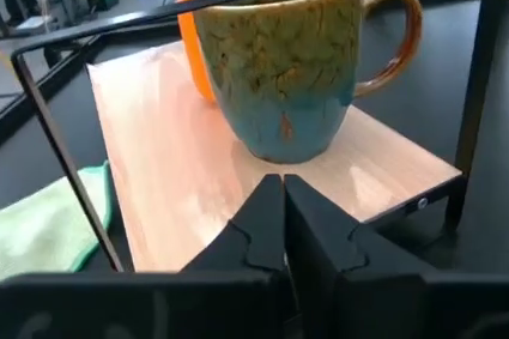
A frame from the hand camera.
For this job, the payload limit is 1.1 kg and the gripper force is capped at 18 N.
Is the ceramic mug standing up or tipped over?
The mug is standing upright.

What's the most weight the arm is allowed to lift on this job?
1.1 kg

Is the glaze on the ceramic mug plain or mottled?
Mottled

0.06 metres forward along the gripper axis — would that still leave it short of the mug at [279, 50]? (Y/N)
Y

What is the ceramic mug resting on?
A pale, wood-look surface

